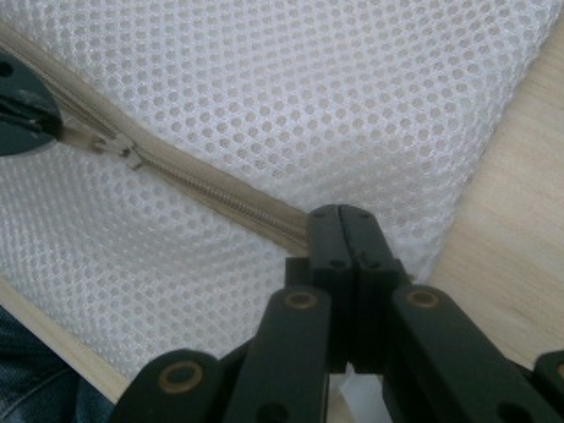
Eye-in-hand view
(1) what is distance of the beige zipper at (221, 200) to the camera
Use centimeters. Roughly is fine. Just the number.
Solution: 11
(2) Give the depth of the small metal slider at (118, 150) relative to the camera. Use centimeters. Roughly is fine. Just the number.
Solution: 12
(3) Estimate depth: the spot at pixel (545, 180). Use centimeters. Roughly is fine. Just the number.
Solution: 10
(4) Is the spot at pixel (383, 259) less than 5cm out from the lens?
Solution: no
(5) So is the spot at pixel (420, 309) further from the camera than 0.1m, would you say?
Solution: no
